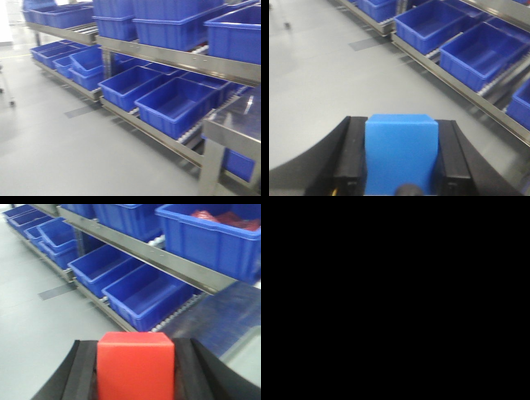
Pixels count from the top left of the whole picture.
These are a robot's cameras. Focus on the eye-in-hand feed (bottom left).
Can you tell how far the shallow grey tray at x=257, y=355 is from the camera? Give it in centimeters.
The depth is 43.5 centimeters.

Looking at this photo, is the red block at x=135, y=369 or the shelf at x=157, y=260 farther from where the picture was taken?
The shelf is more distant.

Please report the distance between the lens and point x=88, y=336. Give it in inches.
The camera is 65.5 inches from point x=88, y=336.

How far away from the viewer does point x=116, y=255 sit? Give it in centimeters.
180.9 centimeters or so.

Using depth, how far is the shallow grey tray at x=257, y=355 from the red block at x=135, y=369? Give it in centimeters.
Around 42.3 centimeters.

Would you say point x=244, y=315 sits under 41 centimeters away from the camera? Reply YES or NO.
NO.

